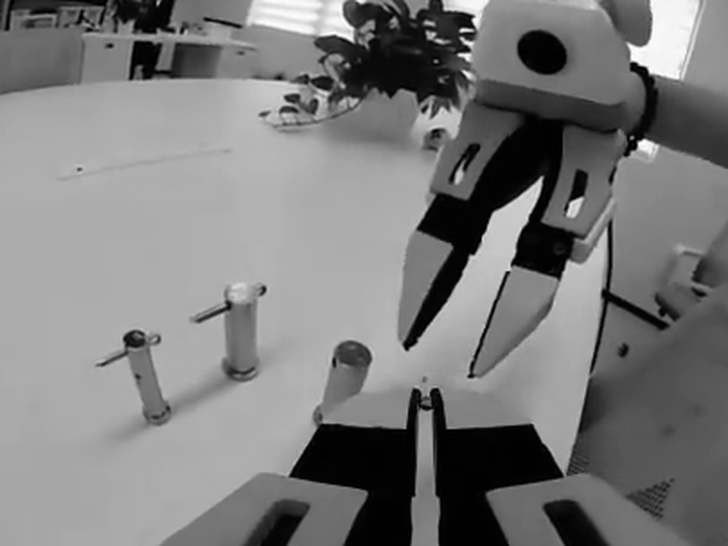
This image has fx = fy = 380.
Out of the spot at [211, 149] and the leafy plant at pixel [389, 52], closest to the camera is the spot at [211, 149].
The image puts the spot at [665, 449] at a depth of 7.5 inches.
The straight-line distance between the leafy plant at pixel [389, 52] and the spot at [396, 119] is 6.0 inches.
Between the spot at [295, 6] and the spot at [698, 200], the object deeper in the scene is the spot at [295, 6].
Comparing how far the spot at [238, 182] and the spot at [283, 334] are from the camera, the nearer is the spot at [283, 334].
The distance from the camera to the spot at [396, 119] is 31.3 inches.
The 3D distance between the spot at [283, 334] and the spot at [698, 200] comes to 93.5 inches.
